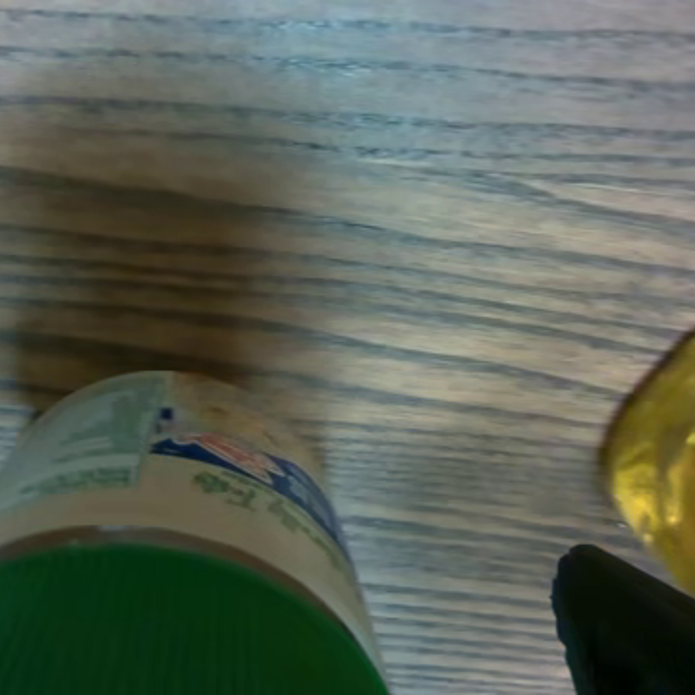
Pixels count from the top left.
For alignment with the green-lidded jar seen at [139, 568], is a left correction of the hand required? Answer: yes
